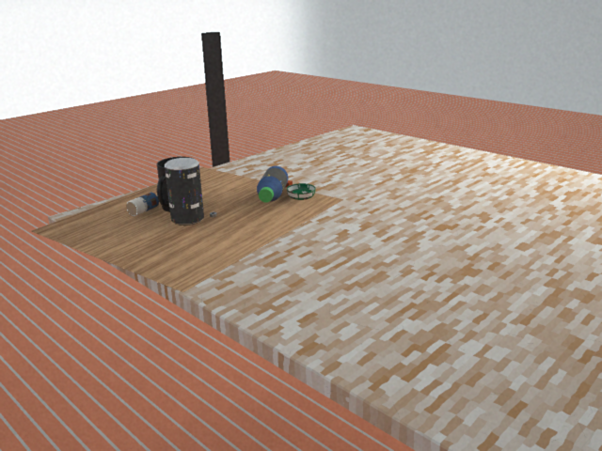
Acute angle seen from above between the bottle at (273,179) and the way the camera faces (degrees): 10
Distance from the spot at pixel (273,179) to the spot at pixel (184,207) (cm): 21
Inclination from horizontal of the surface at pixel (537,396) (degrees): 0
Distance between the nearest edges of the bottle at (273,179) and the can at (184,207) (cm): 12
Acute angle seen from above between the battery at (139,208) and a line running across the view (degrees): 57
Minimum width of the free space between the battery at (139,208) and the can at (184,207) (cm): 6
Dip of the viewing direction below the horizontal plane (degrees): 24
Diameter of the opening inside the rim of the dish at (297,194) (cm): 6
